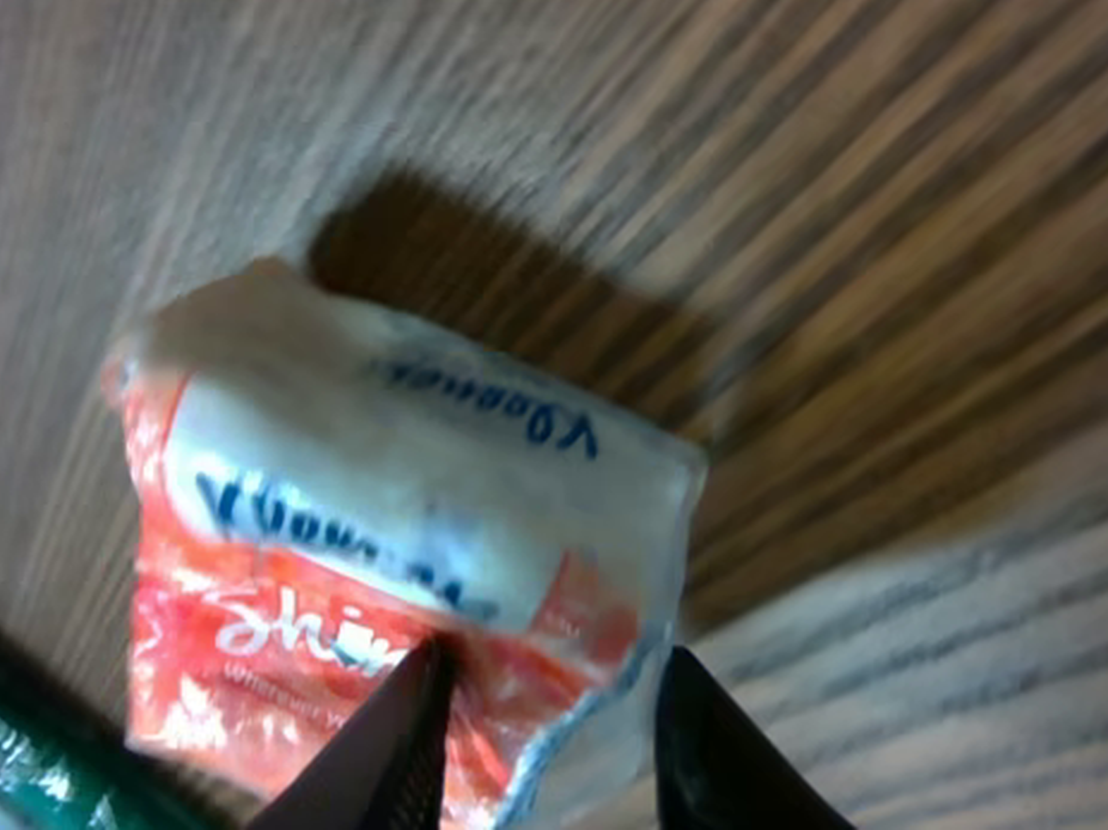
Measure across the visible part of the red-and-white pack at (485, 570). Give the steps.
Actual size: about 6.1 cm
Endpoints: (141, 501), (673, 608)
Apparent size = sqrt((673 - 141)^2 + (608 - 501)^2) = 543 px
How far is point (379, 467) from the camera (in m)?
0.08
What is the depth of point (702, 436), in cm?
8.5
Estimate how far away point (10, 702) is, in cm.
18.2
